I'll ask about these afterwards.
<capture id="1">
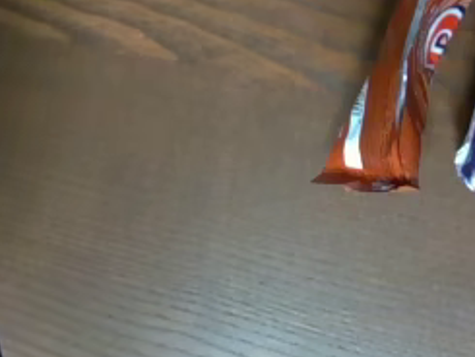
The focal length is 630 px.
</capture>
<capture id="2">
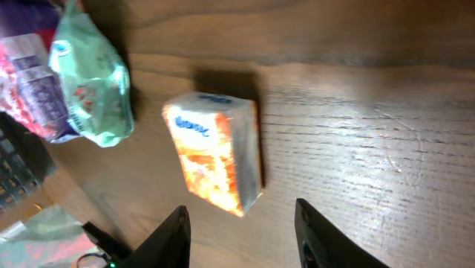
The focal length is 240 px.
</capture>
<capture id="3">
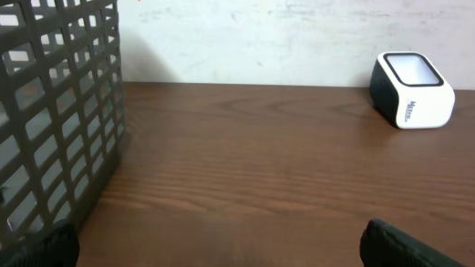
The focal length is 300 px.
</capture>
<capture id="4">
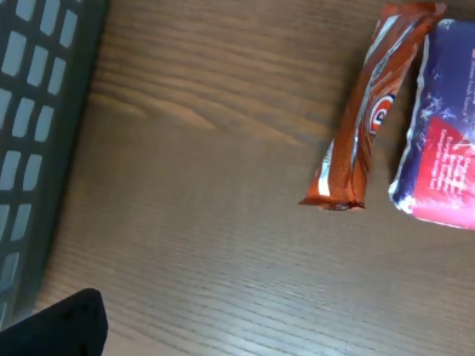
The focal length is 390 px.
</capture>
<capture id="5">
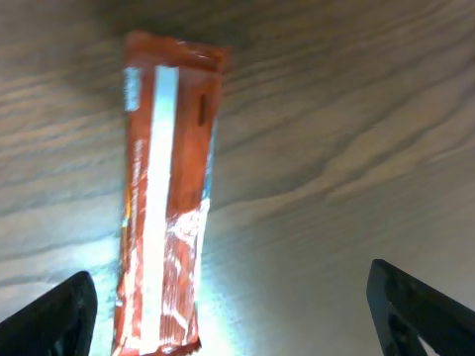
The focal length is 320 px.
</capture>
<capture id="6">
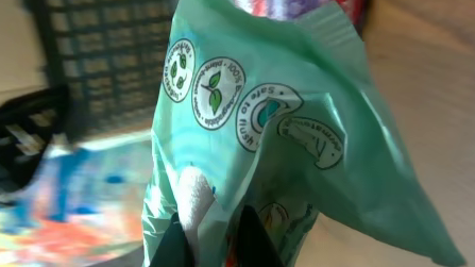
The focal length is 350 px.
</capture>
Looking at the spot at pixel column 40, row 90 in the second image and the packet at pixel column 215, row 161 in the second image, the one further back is the spot at pixel column 40, row 90 in the second image.
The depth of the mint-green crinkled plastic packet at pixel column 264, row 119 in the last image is 8.4 cm.
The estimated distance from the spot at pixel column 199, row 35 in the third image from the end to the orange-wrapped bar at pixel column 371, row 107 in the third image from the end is 16.2 cm.
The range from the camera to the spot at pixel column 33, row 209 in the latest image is 105.7 cm.
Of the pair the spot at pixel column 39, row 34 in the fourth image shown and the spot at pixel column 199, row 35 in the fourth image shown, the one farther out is the spot at pixel column 199, row 35 in the fourth image shown.
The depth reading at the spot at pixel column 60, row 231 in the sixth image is 112.1 cm.
